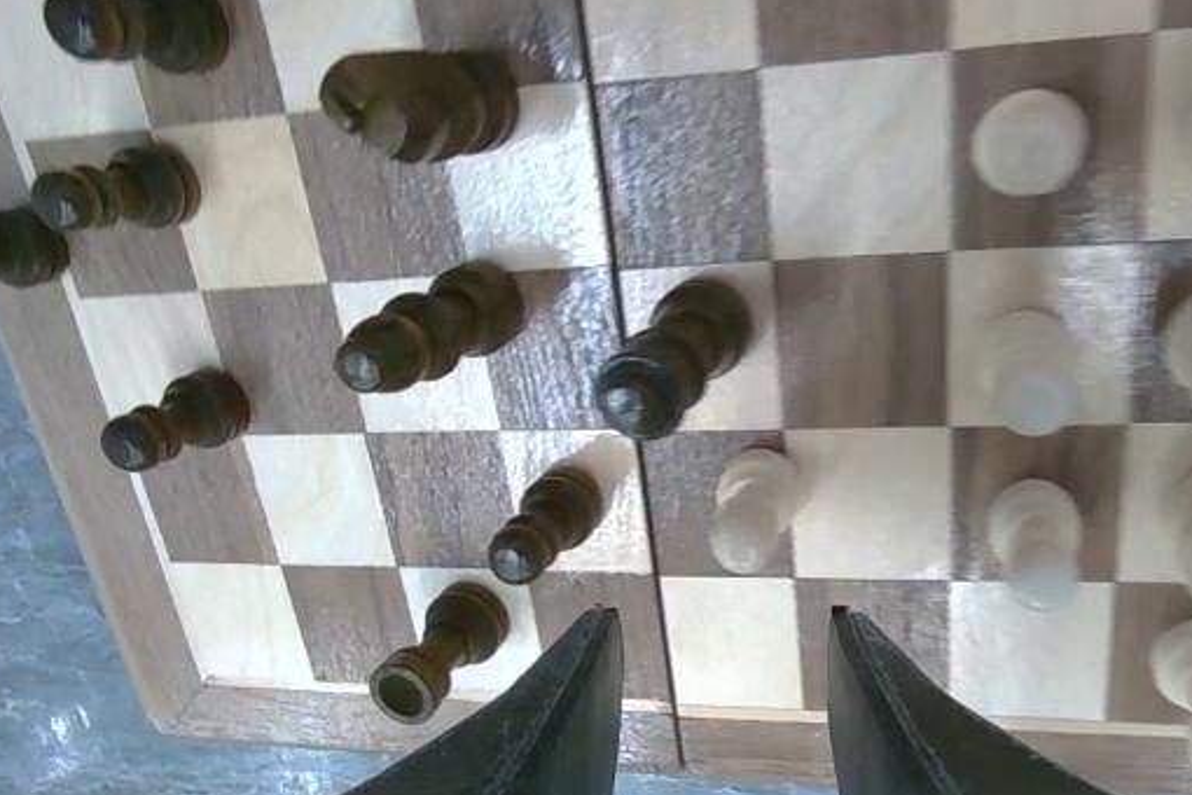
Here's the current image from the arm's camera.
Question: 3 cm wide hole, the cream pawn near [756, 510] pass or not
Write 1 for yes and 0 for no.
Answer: 1

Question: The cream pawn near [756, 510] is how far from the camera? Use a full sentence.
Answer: The depth of the cream pawn near [756, 510] is 0.18 m.

